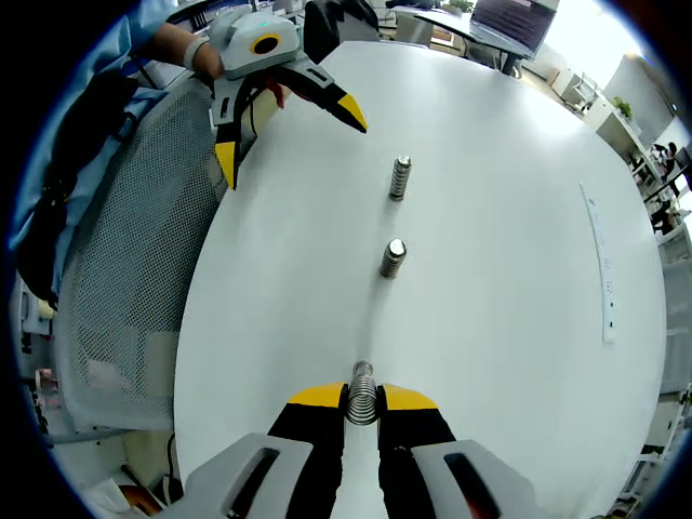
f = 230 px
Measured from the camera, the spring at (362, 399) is 0.093 metres away.
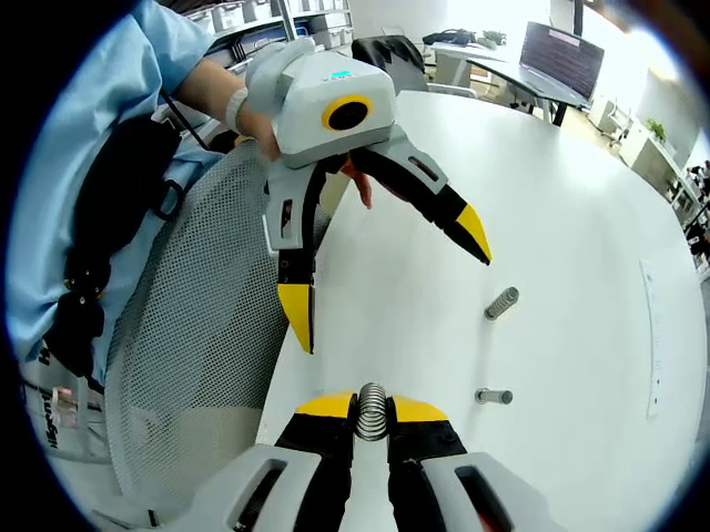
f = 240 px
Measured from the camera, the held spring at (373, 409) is 0.094 metres away.
